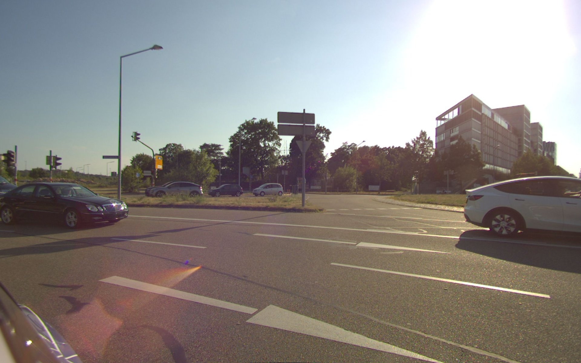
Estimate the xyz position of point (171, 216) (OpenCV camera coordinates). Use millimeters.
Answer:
(-5160, 1581, 13605)

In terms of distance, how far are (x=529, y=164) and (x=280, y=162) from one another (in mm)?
62755

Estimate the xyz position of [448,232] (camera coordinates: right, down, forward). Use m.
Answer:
(5.00, 1.54, 9.29)

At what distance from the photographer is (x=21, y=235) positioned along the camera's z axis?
8.78m

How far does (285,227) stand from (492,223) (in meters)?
6.17

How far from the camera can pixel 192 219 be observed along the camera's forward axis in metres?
12.7

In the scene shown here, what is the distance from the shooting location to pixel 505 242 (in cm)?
782

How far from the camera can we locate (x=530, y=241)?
772 cm

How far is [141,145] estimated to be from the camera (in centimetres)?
3084

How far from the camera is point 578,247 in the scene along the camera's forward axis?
705 cm

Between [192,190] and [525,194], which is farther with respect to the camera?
[192,190]

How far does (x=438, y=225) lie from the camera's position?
10.6 m

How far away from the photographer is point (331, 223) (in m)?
11.4

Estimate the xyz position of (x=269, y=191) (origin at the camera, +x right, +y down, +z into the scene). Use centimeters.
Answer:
(-212, 136, 3787)

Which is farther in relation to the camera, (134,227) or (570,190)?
(134,227)

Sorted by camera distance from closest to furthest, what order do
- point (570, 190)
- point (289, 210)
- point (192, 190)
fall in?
point (570, 190)
point (289, 210)
point (192, 190)

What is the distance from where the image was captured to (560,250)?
689cm

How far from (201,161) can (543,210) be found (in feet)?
143

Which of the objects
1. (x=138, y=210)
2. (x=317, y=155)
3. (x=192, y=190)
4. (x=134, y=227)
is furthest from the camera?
(x=317, y=155)

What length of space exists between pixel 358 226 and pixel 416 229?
192cm

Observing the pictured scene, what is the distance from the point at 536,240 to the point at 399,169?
5964 centimetres

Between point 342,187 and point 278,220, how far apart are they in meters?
66.6

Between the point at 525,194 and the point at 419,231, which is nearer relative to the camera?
the point at 525,194
